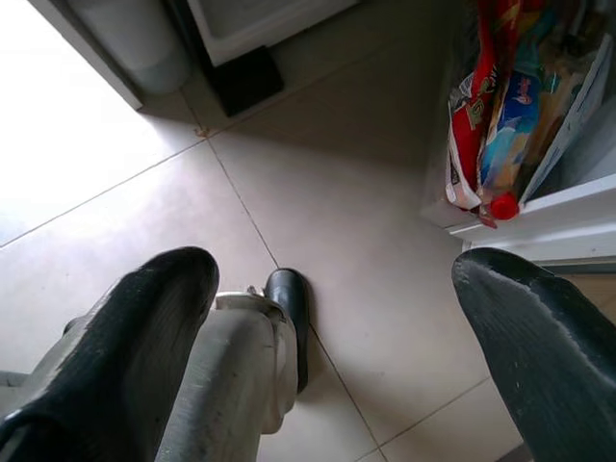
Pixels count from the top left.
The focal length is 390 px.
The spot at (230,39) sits 58.2 centimetres from the camera.
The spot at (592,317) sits 6.4 centimetres from the camera.
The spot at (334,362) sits 62.8 centimetres from the camera.
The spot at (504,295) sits 7.9 centimetres from the camera.
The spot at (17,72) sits 66.4 centimetres from the camera.
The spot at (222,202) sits 65.0 centimetres from the camera.
